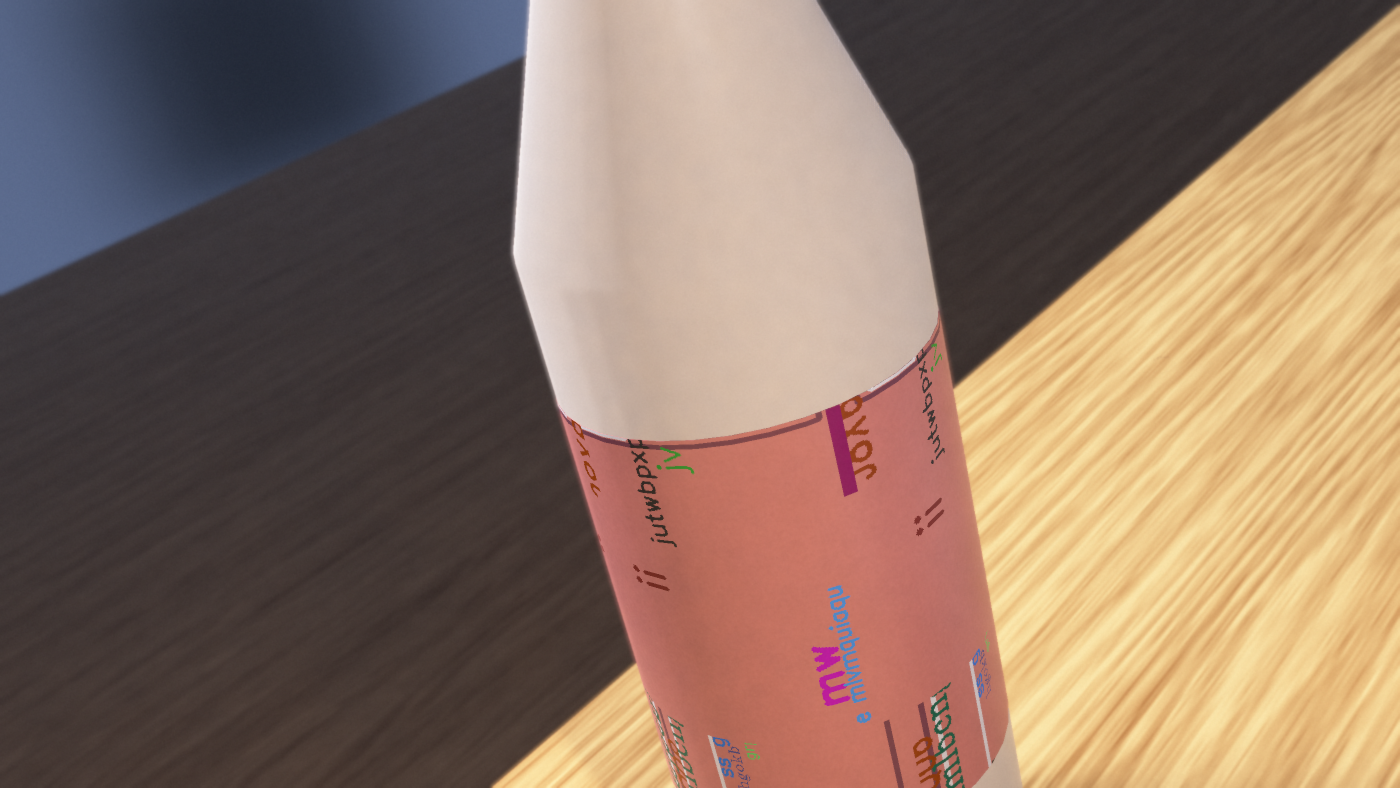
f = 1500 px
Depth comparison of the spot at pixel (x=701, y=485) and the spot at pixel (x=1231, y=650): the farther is the spot at pixel (x=1231, y=650).
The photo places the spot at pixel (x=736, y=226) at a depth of 193 millimetres.
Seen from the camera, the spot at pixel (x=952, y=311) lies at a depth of 2763 millimetres.
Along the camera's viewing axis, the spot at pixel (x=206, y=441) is 3029 millimetres out.
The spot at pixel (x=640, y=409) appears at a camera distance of 206 millimetres.
